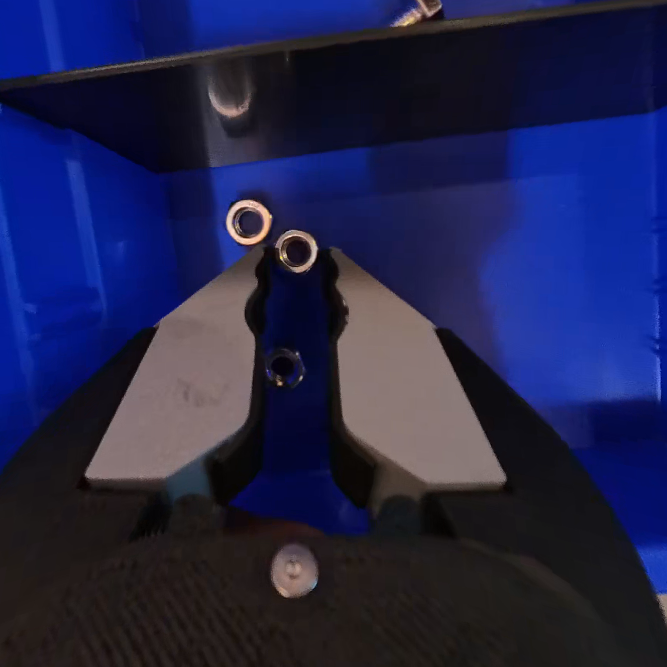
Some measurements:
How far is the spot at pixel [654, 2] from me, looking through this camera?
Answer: around 7.4 cm
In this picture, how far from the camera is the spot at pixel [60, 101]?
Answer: around 7.5 cm
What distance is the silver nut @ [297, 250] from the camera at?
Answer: around 15.1 cm
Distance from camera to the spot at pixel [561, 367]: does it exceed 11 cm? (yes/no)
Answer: yes
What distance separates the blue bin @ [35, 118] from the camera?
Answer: around 8.1 cm
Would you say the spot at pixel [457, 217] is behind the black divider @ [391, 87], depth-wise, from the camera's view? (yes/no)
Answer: yes
